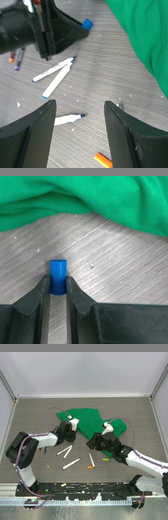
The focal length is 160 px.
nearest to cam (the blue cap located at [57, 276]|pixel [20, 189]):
pixel [20, 189]
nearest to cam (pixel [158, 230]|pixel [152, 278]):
pixel [158, 230]
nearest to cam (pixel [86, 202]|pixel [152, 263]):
pixel [86, 202]
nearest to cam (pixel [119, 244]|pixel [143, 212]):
pixel [143, 212]
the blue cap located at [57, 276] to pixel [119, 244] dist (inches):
2.7
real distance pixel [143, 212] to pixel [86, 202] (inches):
1.9
